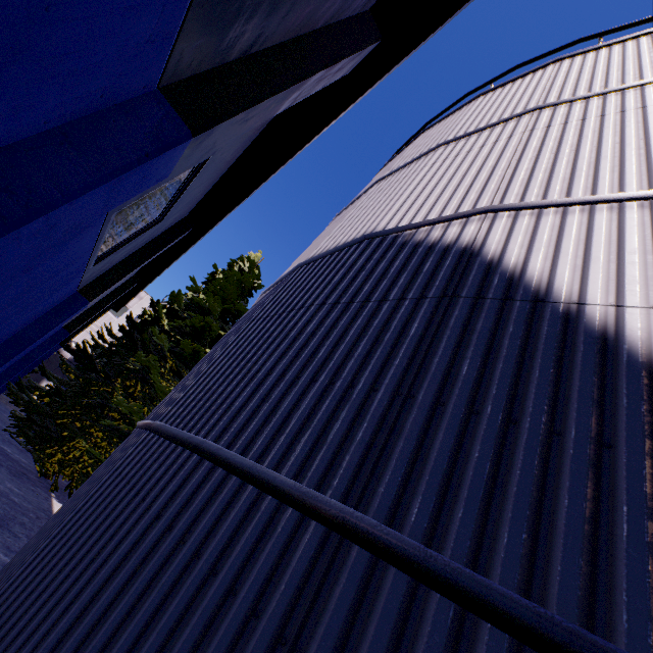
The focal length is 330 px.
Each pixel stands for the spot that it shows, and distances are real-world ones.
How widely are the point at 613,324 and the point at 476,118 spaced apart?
594 cm

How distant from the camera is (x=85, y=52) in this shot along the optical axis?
2213mm

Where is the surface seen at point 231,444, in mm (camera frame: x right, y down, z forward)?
(-714, 883, 2445)

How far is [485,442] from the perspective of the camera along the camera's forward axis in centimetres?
165

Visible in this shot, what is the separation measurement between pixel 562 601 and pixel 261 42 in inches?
218

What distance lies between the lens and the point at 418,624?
124 centimetres

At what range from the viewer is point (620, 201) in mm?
2658

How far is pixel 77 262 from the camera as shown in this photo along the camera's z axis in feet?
24.0

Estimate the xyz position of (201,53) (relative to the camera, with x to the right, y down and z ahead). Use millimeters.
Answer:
(-1248, -2725, 3260)

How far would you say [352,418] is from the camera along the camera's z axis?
207 cm

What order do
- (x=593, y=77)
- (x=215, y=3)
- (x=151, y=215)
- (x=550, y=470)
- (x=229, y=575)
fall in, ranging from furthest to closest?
(x=151, y=215) > (x=593, y=77) > (x=215, y=3) > (x=229, y=575) > (x=550, y=470)

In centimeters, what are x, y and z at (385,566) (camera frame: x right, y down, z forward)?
(25, 104, 141)

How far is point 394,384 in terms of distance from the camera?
2125 millimetres

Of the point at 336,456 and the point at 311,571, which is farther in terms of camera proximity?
the point at 336,456

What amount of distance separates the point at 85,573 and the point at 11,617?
77 centimetres

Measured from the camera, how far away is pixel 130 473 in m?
3.04

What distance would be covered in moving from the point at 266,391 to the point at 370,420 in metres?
1.08

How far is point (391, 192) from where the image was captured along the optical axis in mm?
5484

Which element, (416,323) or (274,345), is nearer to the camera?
(416,323)

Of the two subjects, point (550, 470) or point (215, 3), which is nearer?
point (550, 470)

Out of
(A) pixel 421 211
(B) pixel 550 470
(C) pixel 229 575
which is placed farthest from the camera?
(A) pixel 421 211

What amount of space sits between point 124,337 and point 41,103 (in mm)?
13634

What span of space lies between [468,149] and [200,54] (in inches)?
153
